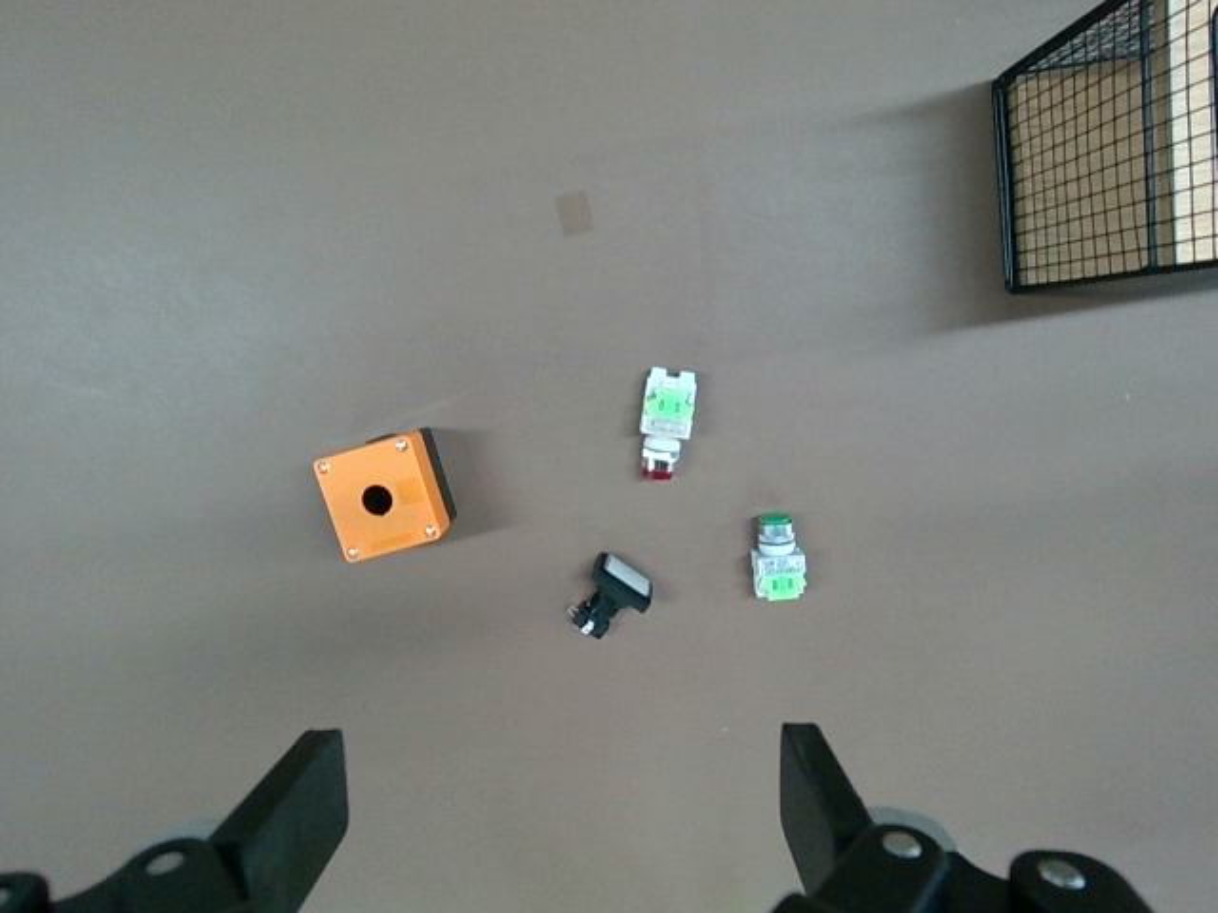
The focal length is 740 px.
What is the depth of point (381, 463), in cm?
51.2
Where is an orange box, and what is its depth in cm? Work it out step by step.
Location: (387, 493)
Endpoints: (329, 513), (444, 478)
Apparent size = sqrt((444 - 329)^2 + (513 - 478)^2) = 120 px
Actual size ≈ 8.4 cm
Depth = focal length * actual size / apparent size = 740 * 8.4 / 120 = 51.8 cm
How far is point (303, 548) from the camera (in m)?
0.587
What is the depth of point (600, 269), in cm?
55.6
